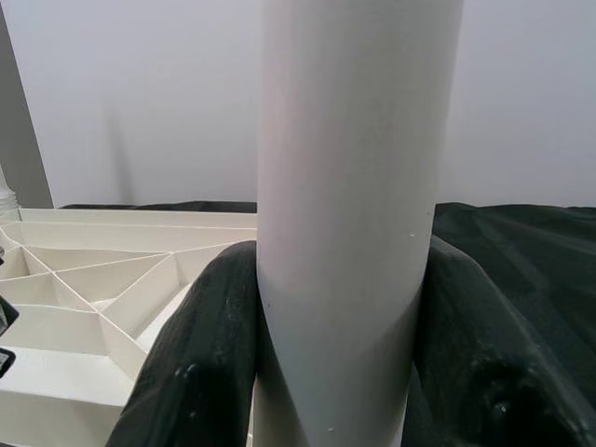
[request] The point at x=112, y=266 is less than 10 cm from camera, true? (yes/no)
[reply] no
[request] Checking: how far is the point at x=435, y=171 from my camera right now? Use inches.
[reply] 3
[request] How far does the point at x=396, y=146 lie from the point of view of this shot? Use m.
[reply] 0.06
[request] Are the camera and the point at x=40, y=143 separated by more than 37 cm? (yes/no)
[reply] yes
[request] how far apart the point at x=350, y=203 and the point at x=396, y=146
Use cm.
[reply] 1
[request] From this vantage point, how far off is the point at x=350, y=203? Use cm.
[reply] 6
